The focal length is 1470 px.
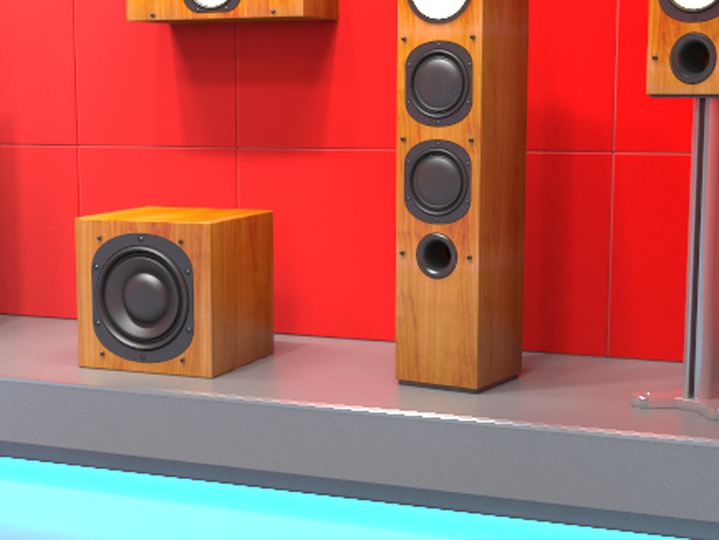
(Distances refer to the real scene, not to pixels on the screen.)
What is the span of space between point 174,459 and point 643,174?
131cm

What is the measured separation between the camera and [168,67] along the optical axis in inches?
157

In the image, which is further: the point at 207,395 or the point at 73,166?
the point at 73,166

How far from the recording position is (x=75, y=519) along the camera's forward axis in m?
3.10

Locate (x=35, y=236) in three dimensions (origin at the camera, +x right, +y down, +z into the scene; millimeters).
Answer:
(-938, -99, 4205)

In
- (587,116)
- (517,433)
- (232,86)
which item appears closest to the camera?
(517,433)

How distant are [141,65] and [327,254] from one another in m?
0.74

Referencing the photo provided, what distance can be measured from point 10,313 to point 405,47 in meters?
1.66

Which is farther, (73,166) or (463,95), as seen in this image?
(73,166)

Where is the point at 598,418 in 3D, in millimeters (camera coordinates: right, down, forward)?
(479, 299, 2992)

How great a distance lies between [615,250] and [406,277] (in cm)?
62

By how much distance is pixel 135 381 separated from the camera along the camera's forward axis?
3.32m

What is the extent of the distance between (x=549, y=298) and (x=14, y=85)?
165 centimetres

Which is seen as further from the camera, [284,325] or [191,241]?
[284,325]

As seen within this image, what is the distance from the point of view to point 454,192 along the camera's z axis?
10.4 feet

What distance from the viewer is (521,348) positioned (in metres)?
3.38

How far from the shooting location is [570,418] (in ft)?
9.80

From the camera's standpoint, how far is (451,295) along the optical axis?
321 centimetres

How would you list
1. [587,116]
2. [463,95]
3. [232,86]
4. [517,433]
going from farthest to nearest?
1. [232,86]
2. [587,116]
3. [463,95]
4. [517,433]

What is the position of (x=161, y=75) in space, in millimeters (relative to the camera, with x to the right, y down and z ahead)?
(-541, -531, 3999)

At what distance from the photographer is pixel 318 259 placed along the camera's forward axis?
3893 millimetres

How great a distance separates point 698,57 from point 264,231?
3.67ft

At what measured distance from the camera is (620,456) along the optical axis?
286 cm
